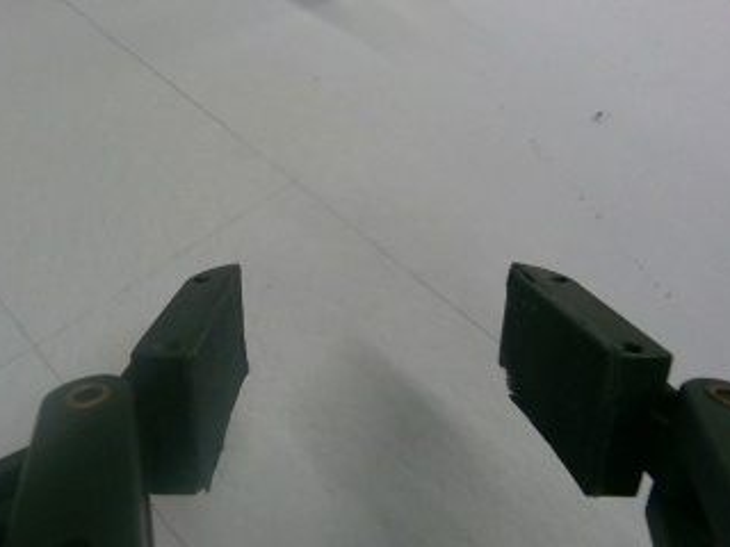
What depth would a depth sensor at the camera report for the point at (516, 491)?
Around 123 mm.
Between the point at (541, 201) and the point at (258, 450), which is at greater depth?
The point at (541, 201).
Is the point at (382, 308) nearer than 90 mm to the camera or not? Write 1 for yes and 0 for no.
0
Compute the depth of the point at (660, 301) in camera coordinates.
Around 165 mm.
